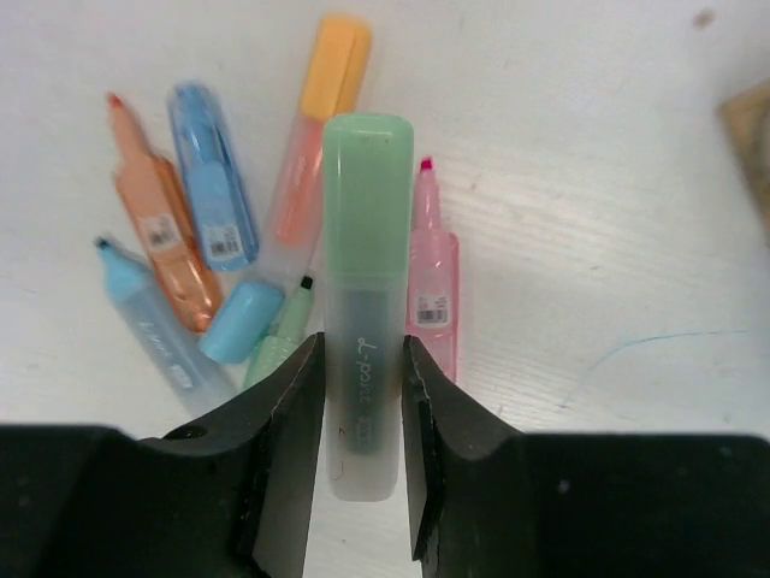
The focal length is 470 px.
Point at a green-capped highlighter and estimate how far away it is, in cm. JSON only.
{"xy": [367, 147], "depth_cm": 12.6}
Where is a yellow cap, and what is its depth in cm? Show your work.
Location: (343, 41)
Opposite edges: (309, 62), (363, 76)
Size in the image = sqrt((363 - 309)**2 + (76 - 62)**2) = 56 px
True size ~ 2.3 cm
Depth = focal length * true size / size in the image = 470 * 2.3 / 56 = 19.3 cm
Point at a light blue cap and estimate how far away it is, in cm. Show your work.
Location: (242, 322)
Opposite edges: (216, 360), (267, 284)
Size in the image = sqrt((267 - 216)**2 + (360 - 284)**2) = 92 px
True size ~ 4.2 cm
Depth = focal length * true size / size in the image = 470 * 4.2 / 92 = 21.5 cm
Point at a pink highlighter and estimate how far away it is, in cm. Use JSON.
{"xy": [434, 247], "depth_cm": 21.0}
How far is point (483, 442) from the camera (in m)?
0.07
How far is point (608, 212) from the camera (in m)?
0.21
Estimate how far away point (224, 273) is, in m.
0.23
